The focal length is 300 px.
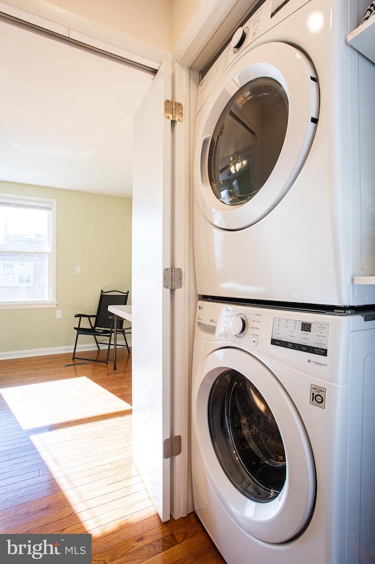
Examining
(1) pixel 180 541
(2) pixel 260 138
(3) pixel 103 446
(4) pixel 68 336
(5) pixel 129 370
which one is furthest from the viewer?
(4) pixel 68 336

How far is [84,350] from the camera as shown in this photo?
4324 mm

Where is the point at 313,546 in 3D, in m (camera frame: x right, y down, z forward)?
(0.30, 0.63, 0.71)

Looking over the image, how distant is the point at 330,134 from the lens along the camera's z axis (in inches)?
26.6

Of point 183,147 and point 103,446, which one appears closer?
point 183,147

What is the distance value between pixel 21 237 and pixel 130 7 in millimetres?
3472

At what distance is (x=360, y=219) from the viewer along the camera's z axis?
701mm

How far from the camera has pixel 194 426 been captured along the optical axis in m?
1.18

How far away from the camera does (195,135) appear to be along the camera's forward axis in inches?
49.1

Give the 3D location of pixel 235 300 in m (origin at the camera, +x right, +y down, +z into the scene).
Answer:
(0.18, 0.07, 1.08)

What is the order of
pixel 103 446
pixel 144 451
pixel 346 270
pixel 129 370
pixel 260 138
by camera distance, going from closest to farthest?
pixel 346 270 < pixel 260 138 < pixel 144 451 < pixel 103 446 < pixel 129 370

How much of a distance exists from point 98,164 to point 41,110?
1035mm

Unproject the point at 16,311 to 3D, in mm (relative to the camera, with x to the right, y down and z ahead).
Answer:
(-2260, 388, 3922)

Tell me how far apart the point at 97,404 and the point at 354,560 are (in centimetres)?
221

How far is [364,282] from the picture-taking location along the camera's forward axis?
659mm

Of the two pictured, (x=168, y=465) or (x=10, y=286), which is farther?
(x=10, y=286)

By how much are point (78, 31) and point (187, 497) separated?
1.97 meters

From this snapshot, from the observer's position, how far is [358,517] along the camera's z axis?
0.70 m

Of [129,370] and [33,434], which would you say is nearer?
[33,434]

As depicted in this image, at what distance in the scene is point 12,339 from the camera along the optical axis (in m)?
3.90

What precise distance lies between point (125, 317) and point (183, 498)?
49.4 inches

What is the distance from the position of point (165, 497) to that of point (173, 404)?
0.39 m

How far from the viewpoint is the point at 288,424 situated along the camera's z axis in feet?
2.47
